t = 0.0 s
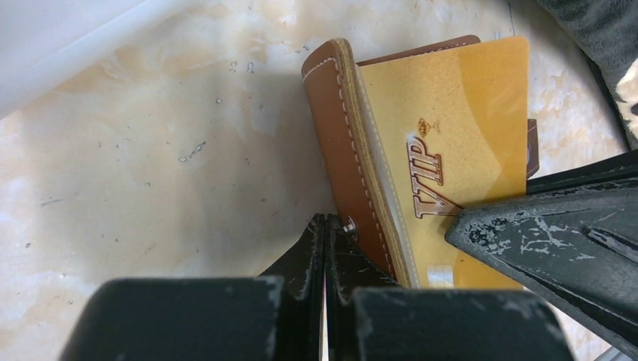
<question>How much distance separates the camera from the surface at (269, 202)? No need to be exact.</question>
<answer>0.14 m.</answer>
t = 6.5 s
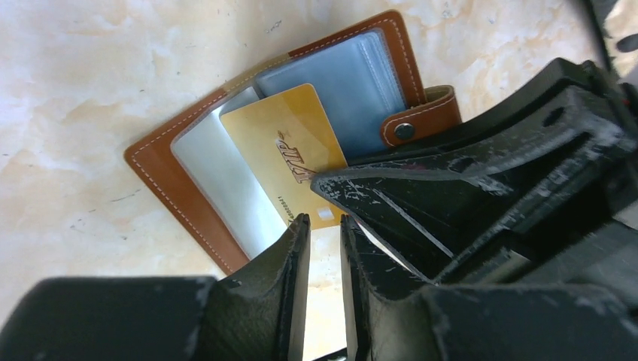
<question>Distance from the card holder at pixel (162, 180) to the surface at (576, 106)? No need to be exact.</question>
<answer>0.17 m.</answer>
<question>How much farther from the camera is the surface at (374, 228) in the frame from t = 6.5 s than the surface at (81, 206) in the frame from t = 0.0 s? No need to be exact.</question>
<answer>0.06 m.</answer>
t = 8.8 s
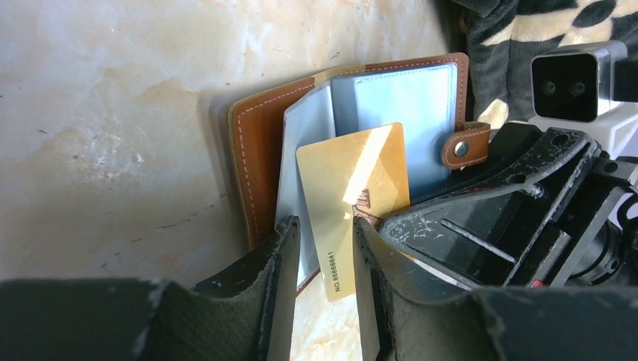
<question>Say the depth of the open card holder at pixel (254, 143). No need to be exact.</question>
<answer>0.12 m.</answer>
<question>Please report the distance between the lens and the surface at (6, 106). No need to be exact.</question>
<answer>0.07 m.</answer>
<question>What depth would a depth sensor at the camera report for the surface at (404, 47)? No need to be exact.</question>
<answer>0.25 m.</answer>
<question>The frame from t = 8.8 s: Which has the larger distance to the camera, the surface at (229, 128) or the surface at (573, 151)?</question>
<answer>The surface at (573, 151).</answer>
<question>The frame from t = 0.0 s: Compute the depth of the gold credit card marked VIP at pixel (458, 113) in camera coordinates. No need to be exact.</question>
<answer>0.09 m.</answer>
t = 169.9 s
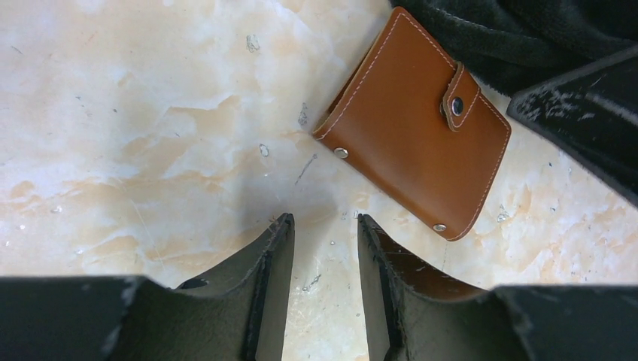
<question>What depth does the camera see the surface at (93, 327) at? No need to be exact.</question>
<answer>0.03 m.</answer>
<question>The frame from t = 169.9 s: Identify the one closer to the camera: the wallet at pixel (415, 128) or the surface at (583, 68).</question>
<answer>The surface at (583, 68).</answer>
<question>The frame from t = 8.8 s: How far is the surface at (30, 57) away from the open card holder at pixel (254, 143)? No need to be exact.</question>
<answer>0.06 m.</answer>
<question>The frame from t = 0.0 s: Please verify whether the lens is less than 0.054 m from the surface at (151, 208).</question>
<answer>No.</answer>
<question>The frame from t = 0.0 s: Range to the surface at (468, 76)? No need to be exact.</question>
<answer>0.08 m.</answer>
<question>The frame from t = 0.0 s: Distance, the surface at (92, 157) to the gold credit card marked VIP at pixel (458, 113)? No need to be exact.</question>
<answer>0.11 m.</answer>
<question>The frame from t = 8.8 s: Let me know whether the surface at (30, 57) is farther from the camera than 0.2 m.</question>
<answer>No.</answer>
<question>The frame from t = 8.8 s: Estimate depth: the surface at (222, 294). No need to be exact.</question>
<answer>0.07 m.</answer>
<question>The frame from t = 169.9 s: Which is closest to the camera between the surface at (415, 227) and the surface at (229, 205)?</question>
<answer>The surface at (229, 205).</answer>
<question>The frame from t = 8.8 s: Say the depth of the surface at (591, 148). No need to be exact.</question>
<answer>0.17 m.</answer>
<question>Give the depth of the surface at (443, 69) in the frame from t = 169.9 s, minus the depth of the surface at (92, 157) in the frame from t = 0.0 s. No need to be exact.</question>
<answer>0.06 m.</answer>
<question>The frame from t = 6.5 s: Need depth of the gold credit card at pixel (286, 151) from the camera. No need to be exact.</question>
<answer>0.17 m.</answer>
